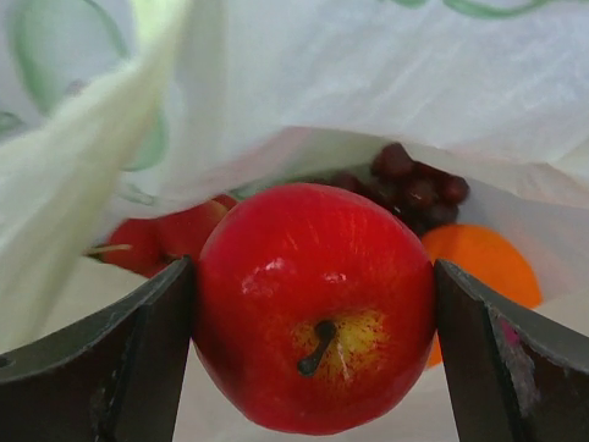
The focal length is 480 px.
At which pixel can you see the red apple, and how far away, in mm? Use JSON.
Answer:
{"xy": [314, 303], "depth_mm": 121}

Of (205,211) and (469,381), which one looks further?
(205,211)

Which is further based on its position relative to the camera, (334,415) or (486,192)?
(486,192)

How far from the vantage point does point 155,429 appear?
0.364 ft

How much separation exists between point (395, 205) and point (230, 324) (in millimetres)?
166

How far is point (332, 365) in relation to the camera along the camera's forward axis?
124mm

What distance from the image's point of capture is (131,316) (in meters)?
0.101

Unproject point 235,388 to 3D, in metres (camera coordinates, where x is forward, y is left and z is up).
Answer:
(0.130, 0.016, -0.045)

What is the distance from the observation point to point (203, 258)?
0.138 metres

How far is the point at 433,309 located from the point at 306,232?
0.145 feet

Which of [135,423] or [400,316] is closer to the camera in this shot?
[135,423]

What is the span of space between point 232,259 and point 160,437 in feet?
0.148

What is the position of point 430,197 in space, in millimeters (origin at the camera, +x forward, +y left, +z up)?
(269, -78, 14)

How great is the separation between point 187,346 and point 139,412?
36 millimetres

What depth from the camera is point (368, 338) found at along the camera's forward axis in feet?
0.409

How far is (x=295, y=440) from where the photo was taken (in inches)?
11.58

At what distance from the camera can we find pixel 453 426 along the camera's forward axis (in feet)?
0.960

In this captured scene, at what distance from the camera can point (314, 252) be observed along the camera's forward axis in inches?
4.87
